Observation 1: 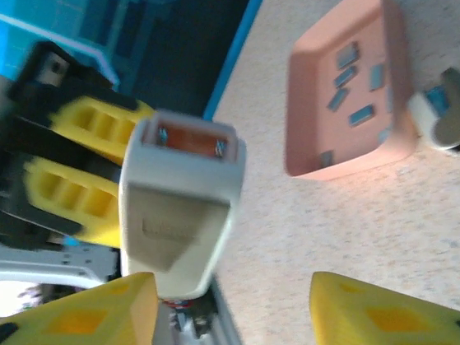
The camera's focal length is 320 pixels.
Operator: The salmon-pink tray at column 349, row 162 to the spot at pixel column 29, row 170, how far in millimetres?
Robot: 242 mm
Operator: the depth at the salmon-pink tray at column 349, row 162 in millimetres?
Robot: 283 mm
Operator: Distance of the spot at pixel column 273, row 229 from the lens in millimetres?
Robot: 415 mm
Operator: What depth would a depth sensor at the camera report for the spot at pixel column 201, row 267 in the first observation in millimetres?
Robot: 94 mm
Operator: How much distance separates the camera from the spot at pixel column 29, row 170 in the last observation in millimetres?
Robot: 131 mm
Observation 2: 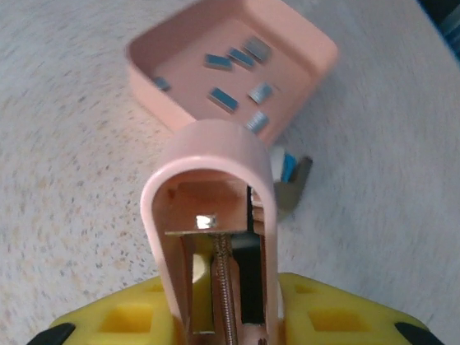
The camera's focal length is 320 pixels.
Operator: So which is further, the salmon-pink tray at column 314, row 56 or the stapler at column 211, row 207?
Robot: the salmon-pink tray
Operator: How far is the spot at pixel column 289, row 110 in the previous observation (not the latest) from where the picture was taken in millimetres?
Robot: 374 mm
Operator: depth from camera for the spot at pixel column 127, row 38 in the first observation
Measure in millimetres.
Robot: 659 mm
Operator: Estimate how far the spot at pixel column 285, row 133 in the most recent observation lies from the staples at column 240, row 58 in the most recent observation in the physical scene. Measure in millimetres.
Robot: 89 mm
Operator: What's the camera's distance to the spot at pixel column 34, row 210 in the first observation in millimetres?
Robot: 127 mm
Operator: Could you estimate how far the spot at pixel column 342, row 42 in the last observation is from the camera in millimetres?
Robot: 401 mm
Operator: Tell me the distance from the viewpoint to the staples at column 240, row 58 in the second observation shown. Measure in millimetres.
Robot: 320 mm
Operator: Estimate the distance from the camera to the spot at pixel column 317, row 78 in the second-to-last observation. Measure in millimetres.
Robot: 404 mm
